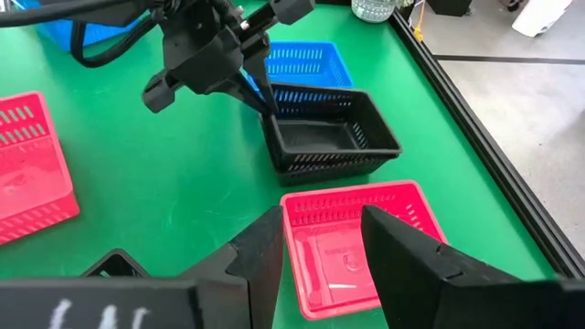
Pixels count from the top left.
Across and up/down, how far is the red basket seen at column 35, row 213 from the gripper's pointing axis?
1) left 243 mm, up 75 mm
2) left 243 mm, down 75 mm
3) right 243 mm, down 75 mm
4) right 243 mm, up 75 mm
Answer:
2
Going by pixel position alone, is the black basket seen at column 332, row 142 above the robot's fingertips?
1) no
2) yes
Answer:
2
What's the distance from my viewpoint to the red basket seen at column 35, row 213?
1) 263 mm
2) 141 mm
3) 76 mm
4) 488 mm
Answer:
1
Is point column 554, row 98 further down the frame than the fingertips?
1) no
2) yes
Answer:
1
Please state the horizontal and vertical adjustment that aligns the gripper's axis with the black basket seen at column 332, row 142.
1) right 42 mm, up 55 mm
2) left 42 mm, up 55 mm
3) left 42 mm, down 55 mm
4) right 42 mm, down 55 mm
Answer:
4
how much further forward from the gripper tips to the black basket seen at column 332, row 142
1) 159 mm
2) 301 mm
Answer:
2
